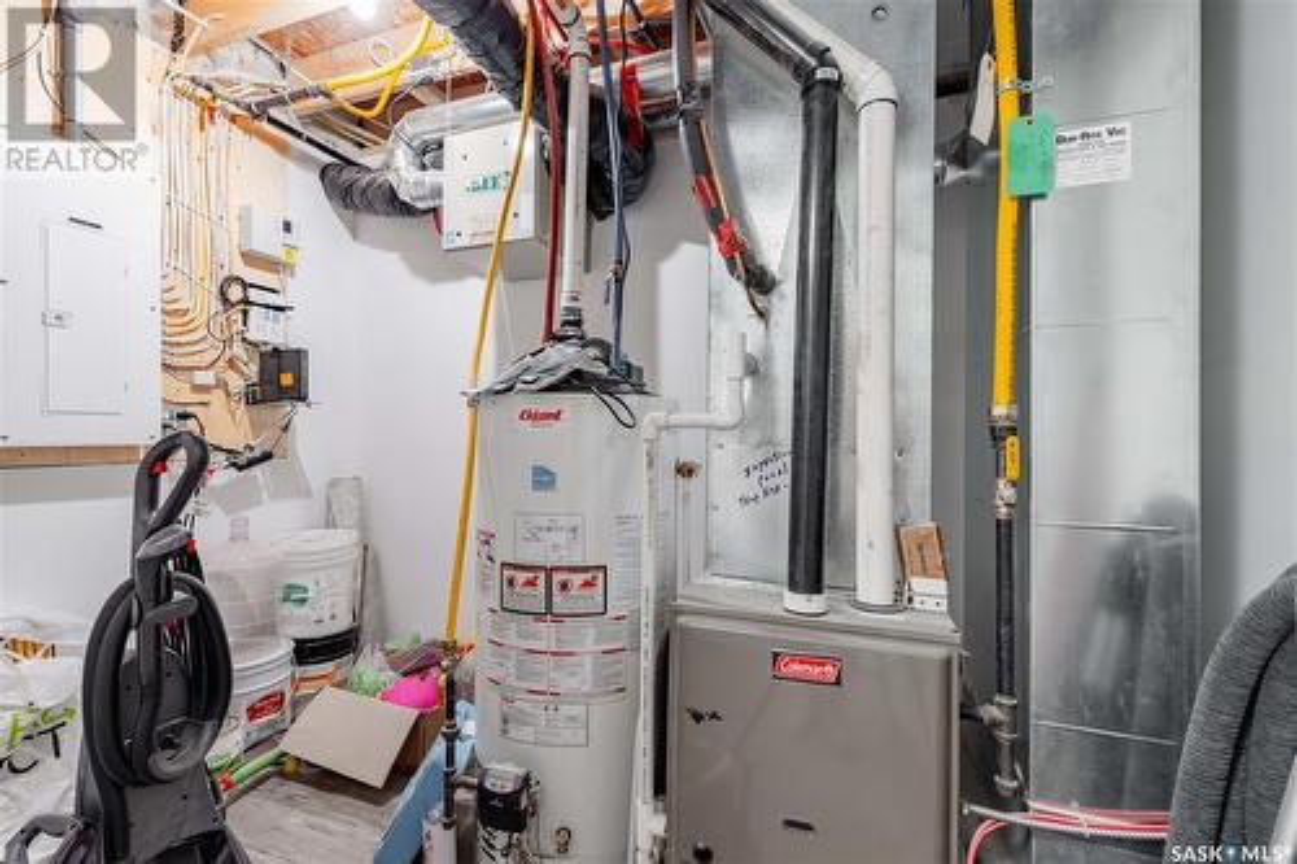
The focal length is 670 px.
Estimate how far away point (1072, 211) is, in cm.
120.6
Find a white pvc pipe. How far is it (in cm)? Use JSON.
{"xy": [878, 361], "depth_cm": 123.7}
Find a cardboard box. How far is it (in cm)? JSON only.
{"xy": [361, 735], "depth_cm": 187.1}
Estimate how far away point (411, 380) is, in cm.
242.1
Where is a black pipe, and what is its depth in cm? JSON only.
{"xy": [815, 338], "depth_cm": 128.6}
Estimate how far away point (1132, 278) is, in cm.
117.0
